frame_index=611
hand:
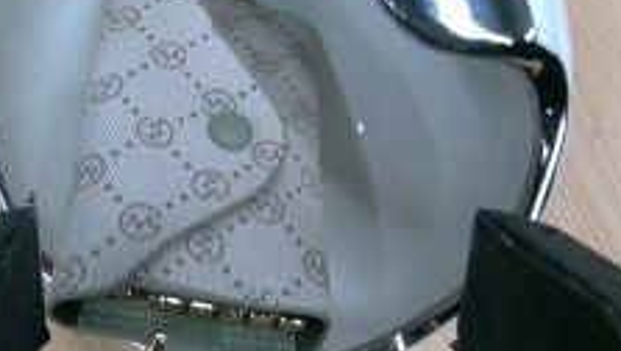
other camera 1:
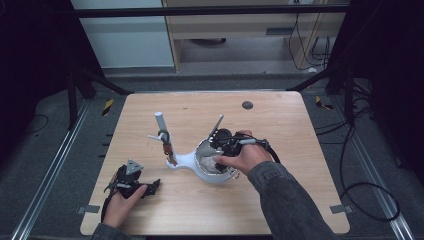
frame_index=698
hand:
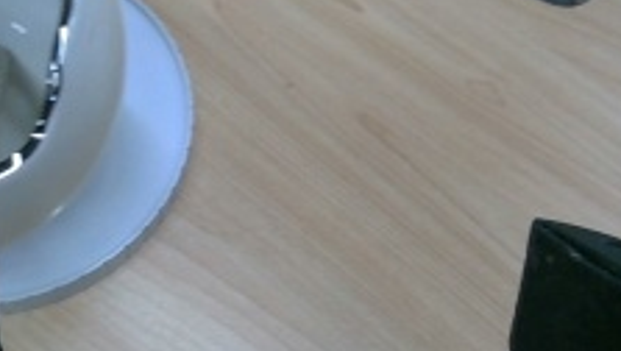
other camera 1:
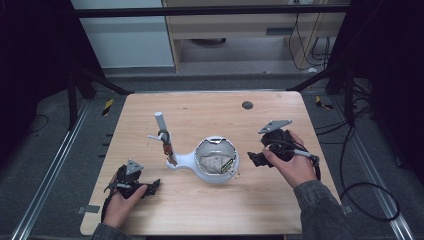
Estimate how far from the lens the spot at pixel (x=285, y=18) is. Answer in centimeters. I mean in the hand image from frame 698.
Around 30.9 cm.
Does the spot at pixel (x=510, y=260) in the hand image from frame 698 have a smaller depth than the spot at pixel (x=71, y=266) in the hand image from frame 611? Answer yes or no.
No.
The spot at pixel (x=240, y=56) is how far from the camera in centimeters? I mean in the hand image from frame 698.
Around 29.1 cm.
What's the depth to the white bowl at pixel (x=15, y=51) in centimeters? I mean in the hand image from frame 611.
Around 13.8 cm.
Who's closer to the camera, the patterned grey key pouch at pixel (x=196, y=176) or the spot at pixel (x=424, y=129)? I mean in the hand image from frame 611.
The patterned grey key pouch at pixel (x=196, y=176).
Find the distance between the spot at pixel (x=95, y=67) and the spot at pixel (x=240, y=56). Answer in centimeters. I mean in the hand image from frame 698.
Around 13.4 cm.
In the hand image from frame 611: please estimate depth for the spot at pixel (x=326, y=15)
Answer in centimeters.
Around 18.8 cm.
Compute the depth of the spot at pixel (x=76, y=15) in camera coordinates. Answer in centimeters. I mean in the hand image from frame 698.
Around 15.3 cm.
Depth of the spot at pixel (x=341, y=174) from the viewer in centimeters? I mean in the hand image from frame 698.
Around 27.5 cm.
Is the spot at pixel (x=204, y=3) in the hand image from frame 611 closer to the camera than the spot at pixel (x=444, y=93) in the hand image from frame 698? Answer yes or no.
Yes.
